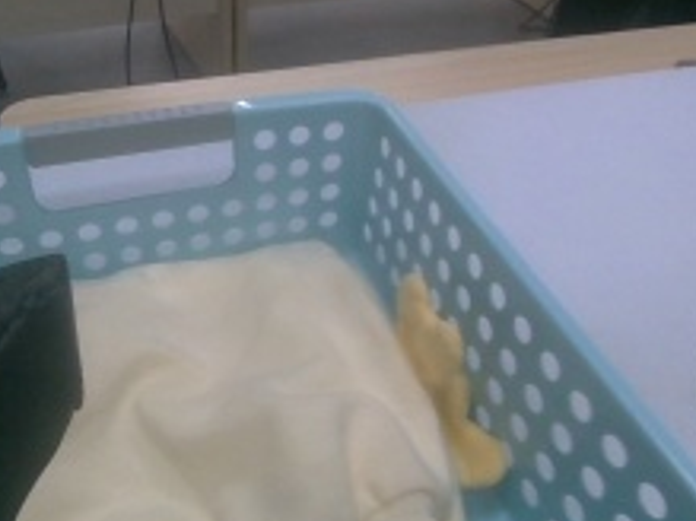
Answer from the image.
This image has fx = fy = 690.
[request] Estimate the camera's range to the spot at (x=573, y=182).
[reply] 40.9cm
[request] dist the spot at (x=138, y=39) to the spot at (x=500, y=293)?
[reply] 156.6cm
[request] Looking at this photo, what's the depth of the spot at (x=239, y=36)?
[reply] 154.8cm
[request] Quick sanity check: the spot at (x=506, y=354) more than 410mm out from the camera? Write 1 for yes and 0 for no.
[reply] 0
